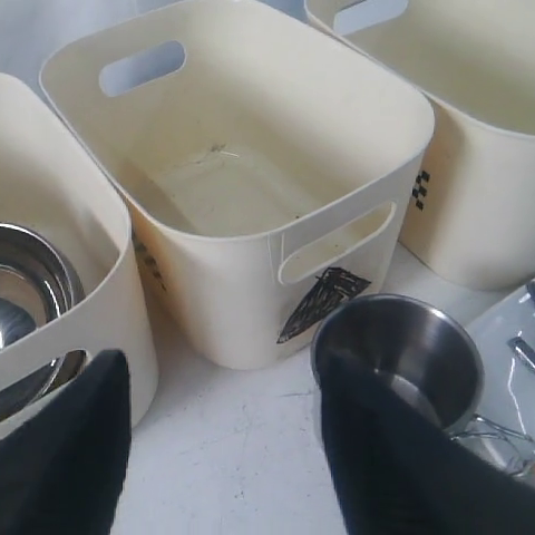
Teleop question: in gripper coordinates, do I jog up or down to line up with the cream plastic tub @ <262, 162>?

Go down.

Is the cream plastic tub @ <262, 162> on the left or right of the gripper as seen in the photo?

Easy: right.

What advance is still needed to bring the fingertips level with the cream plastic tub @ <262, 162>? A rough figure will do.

That'd be 0.40m.

